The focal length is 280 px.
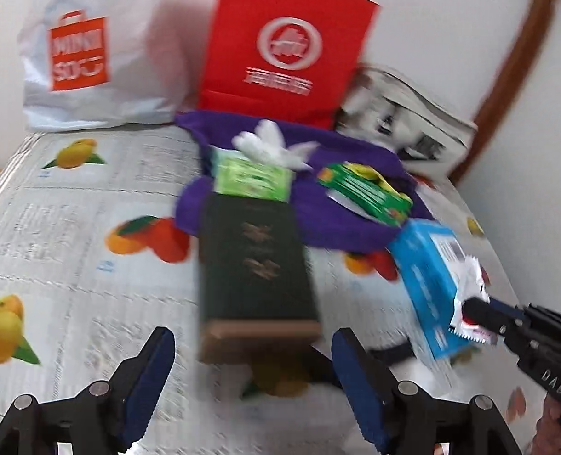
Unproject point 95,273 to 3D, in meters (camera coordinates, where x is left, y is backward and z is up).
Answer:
(0.157, -0.202, -0.036)

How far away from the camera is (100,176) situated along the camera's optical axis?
275 millimetres

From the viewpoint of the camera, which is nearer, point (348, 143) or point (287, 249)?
point (287, 249)

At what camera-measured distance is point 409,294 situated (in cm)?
31.0

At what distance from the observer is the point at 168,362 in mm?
93

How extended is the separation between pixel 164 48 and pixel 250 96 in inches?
6.17

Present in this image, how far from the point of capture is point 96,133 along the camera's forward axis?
0.324 m

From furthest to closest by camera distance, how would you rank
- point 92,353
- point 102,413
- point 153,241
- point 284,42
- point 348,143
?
point 348,143
point 284,42
point 153,241
point 92,353
point 102,413

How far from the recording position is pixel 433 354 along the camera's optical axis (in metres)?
0.261

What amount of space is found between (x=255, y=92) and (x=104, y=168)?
0.250 metres

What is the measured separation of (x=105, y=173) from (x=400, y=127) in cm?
48.3

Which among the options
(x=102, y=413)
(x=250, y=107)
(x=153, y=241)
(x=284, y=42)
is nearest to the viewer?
(x=102, y=413)

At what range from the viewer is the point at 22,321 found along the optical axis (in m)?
0.146

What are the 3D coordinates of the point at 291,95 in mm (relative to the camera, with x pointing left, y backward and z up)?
(-22, -416, 211)

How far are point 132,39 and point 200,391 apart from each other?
1.171ft

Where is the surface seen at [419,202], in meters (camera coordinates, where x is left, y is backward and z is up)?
(-0.221, -0.409, 0.044)

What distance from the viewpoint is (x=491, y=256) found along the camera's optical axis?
477 mm

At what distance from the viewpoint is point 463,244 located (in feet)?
1.493

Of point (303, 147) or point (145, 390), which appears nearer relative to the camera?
point (145, 390)

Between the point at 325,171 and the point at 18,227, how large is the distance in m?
0.389

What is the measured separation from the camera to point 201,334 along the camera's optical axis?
6.11 inches

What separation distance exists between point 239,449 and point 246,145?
0.283 m

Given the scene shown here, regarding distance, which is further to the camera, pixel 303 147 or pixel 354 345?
pixel 303 147
